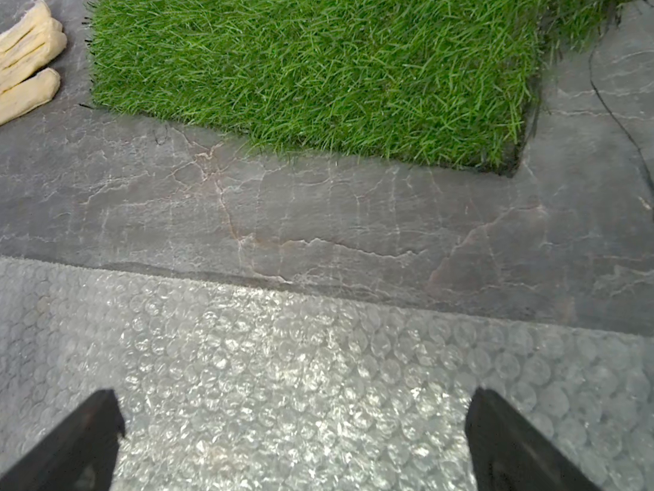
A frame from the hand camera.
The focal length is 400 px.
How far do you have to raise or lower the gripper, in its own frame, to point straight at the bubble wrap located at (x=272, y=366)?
Down: 3.0 in
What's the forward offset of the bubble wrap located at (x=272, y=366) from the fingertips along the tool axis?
Around 3.2 in
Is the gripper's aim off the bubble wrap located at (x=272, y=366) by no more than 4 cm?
Nope
